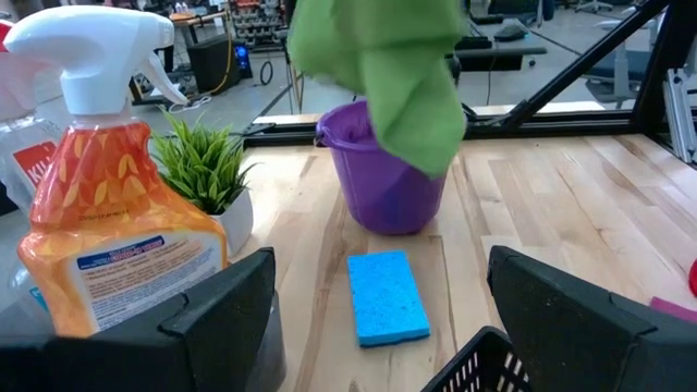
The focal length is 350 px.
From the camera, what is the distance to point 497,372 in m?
0.247

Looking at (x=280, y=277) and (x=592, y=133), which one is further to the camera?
(x=592, y=133)

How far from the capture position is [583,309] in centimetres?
6.9

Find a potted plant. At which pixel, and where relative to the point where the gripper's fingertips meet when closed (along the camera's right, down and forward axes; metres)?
[207, 173], offset (-0.159, -0.046, 0.254)

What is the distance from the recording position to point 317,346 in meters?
0.310

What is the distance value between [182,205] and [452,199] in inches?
13.81

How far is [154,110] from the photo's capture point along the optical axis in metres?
3.915

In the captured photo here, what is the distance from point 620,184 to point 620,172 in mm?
38

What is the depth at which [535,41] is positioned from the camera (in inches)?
39.98

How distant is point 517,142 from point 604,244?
0.906 feet

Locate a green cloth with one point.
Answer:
(383,75)

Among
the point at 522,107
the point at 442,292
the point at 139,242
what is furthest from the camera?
the point at 522,107

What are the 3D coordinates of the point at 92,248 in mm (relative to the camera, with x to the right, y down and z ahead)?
(-145, 28, 195)

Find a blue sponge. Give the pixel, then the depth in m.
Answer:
[388,296], 0.331 m

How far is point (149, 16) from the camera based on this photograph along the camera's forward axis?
8.04 inches

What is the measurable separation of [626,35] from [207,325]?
69.1cm

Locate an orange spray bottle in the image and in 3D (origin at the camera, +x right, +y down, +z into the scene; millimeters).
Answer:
[104, 218], at (-142, 11, 200)

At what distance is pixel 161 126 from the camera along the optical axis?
3.433 metres

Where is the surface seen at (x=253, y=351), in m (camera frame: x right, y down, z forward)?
(-0.025, 0.038, 0.089)

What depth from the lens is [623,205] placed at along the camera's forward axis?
439 mm

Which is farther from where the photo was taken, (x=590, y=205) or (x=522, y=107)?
(x=522, y=107)

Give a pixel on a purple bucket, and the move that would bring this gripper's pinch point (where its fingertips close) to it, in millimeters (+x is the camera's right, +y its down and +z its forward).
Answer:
[393, 179], offset (33, -40, 251)
